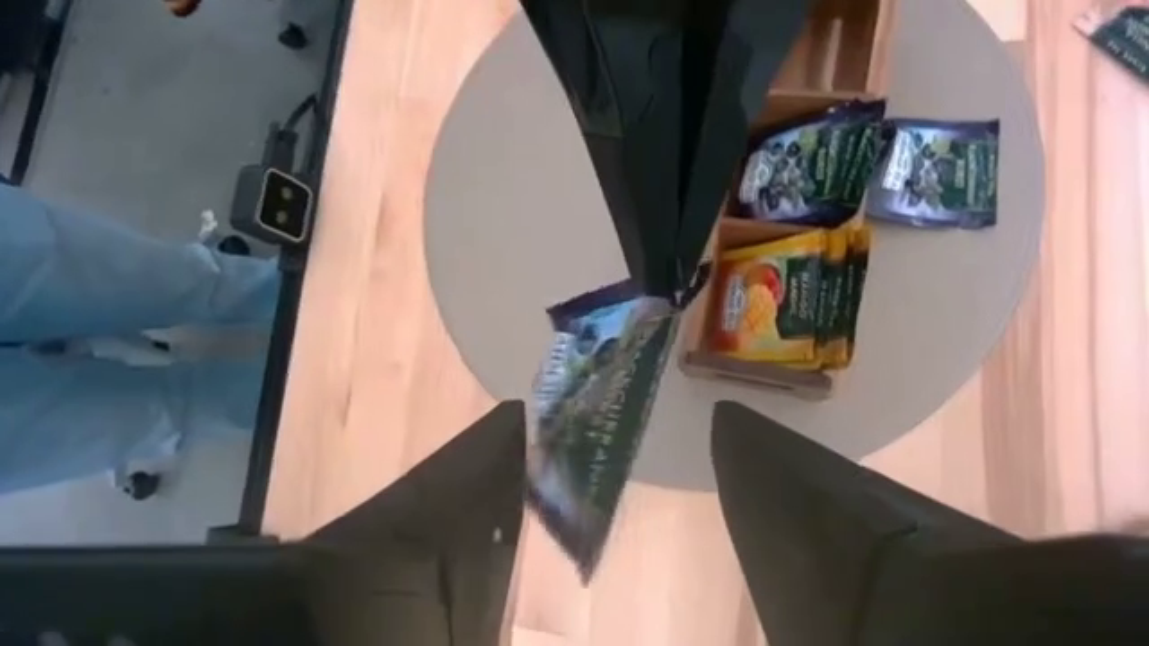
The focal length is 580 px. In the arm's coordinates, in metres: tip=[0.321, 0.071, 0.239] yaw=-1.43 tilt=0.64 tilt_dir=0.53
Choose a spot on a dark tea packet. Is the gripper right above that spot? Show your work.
Dark tea packet: at (936, 178)
Spot straight below the gripper: (635, 428)
Error right in the picture ≈ 0.139 m
Error up in the picture ≈ 0.151 m
Picture right, in the arm's axes = (cos(yaw), sin(yaw)) = (cos(-1.43), sin(-1.43)) = (0.140, -0.990)
Picture up, in the arm's axes = (-sin(yaw), cos(yaw)) = (0.990, 0.140)
Move = error right × picture right + error up × picture up = 0.139 × (0.140, -0.990) + 0.151 × (0.990, 0.140) = (0.169, -0.116) m
New position = tip + move = (0.321, 0.071) + (0.169, -0.116) = (0.490, -0.045) m
Distance to move = √(0.169² + (-0.116)²) = 0.205 m
Lined up (within 0.02 m)? 0.205 ≥ 0.02, so no
